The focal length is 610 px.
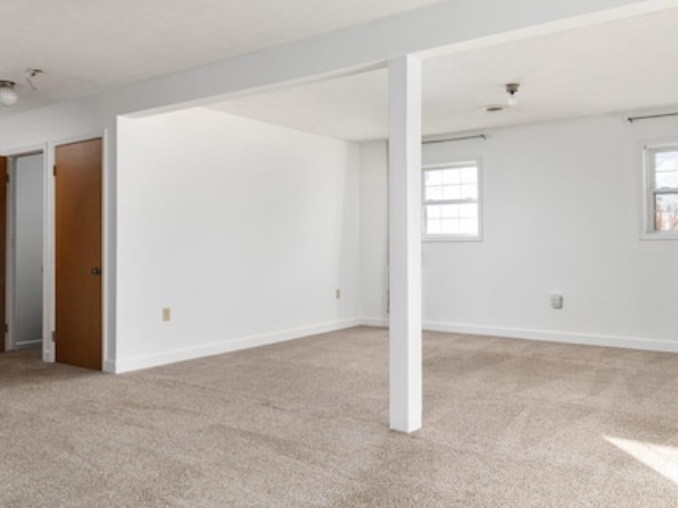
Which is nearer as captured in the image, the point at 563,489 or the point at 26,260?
the point at 563,489

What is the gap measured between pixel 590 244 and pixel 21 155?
5892 millimetres

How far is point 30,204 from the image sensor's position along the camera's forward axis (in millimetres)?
6735

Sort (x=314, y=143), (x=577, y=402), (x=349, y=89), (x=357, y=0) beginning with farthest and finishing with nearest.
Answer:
(x=314, y=143), (x=349, y=89), (x=577, y=402), (x=357, y=0)

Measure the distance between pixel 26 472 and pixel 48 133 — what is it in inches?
152

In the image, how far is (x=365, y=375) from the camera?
16.1ft

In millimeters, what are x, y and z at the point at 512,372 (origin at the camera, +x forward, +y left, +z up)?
(4965, -1434, -979)

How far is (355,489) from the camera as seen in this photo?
268cm

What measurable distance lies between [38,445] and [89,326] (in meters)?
2.19

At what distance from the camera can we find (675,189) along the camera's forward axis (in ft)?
18.8

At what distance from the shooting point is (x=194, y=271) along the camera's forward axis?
5.78 meters

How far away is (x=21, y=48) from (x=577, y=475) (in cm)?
427

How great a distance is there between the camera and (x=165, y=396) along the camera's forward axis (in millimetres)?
4364

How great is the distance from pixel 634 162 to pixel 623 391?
8.59 ft

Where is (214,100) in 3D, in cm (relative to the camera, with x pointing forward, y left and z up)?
(459, 92, 115)

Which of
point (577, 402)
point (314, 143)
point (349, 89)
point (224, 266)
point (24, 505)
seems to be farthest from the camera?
point (314, 143)

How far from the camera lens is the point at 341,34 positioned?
370 centimetres

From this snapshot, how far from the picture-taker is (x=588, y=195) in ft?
20.2

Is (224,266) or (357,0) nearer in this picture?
(357,0)

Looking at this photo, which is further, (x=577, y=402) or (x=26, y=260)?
(x=26, y=260)

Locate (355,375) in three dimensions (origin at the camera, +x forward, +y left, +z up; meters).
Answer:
(4.92, -0.14, -0.98)

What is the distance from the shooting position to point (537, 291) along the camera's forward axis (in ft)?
21.4

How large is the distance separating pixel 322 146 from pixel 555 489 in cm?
536
